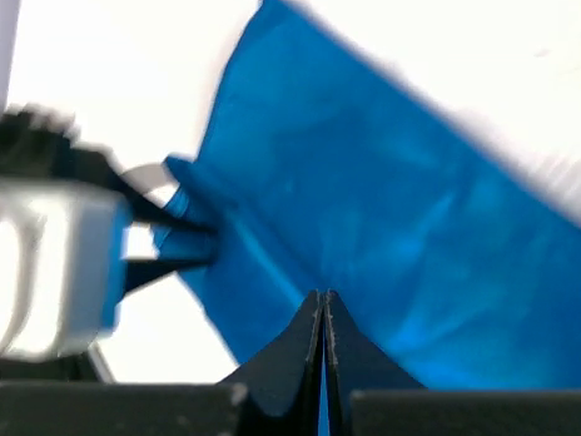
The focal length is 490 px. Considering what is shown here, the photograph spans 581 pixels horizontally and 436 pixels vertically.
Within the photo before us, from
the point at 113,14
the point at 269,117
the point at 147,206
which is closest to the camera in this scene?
the point at 147,206

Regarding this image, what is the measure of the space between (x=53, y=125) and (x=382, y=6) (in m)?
0.137

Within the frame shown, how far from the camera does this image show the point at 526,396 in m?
0.032

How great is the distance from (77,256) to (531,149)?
14.5cm

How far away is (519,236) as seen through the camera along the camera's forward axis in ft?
0.546

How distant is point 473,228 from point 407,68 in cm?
7.1

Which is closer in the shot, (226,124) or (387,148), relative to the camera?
(387,148)

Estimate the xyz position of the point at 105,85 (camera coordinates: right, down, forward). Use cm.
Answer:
(-14.1, -10.1, 39.3)

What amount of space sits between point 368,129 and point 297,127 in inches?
1.73

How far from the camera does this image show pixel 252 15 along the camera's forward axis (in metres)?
0.267

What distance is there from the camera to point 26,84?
0.517m

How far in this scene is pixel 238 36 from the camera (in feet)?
0.906

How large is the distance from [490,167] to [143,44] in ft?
0.872

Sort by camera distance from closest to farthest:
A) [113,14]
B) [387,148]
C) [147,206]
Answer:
[387,148], [147,206], [113,14]

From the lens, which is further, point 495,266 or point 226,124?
point 226,124

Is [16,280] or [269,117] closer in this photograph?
[16,280]

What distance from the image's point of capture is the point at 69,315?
12.2 cm

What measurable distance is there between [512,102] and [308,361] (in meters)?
0.127

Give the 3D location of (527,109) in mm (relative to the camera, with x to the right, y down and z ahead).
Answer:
(82, -38, 165)

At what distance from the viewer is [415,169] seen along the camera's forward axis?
19.8cm

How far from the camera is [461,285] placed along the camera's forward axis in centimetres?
18.3

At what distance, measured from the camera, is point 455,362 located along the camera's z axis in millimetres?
185

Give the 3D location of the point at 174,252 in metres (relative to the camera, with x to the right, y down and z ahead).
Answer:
(-0.070, 0.021, 0.307)
